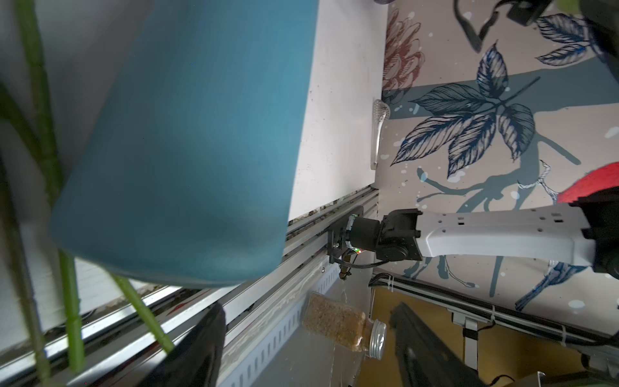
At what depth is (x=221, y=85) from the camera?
8.3 cm

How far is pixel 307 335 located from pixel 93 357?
0.981 ft

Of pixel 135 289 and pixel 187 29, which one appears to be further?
pixel 135 289

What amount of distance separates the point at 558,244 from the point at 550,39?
0.511 metres

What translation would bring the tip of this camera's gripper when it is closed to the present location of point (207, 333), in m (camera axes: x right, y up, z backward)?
(-0.035, 0.003, 0.017)

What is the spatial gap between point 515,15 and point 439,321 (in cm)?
78.2

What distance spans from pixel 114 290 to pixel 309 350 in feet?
1.097

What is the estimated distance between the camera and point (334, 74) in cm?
36.0

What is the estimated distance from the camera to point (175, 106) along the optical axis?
78 millimetres

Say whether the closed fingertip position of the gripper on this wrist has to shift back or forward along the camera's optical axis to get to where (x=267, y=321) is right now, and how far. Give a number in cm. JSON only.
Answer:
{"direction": "forward", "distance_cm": 16.3}

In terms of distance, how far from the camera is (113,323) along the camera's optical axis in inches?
5.31

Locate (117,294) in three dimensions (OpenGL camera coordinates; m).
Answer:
(-0.117, -0.061, -0.133)

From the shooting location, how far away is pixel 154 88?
0.079 m

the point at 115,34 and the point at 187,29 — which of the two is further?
the point at 115,34

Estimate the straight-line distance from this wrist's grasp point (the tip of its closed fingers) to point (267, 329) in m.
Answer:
0.204

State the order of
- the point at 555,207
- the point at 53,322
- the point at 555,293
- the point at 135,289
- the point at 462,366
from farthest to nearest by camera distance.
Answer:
1. the point at 555,293
2. the point at 555,207
3. the point at 135,289
4. the point at 53,322
5. the point at 462,366

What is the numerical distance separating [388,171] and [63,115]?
0.730m

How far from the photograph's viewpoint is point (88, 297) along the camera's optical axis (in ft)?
0.396

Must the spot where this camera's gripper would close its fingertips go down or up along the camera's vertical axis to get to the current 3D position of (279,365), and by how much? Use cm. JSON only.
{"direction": "down", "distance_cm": 17.0}

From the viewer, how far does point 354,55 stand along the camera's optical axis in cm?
43.2

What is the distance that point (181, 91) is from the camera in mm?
79

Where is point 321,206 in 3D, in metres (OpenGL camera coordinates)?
(0.023, -0.028, -0.371)

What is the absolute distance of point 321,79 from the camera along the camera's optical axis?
0.324 meters

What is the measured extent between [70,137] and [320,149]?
276 millimetres

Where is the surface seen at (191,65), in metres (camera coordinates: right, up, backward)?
(-0.043, 0.043, -0.081)

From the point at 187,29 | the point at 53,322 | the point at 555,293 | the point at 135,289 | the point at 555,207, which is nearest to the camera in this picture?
the point at 187,29

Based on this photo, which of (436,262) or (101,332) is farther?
(436,262)
